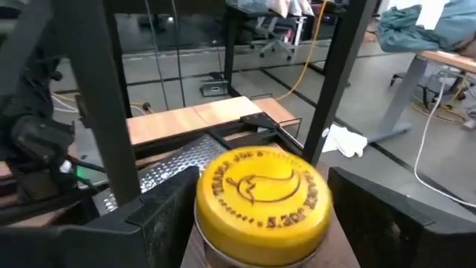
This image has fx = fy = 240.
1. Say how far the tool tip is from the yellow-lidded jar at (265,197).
1.2 in.
